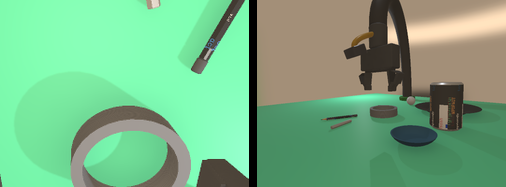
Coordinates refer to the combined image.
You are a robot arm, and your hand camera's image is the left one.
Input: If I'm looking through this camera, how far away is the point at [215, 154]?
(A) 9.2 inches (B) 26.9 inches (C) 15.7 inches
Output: A
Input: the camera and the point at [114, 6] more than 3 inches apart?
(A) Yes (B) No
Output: A
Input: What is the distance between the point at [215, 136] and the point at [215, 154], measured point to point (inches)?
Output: 0.7 inches.
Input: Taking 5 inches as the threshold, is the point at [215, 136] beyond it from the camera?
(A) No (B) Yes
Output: B
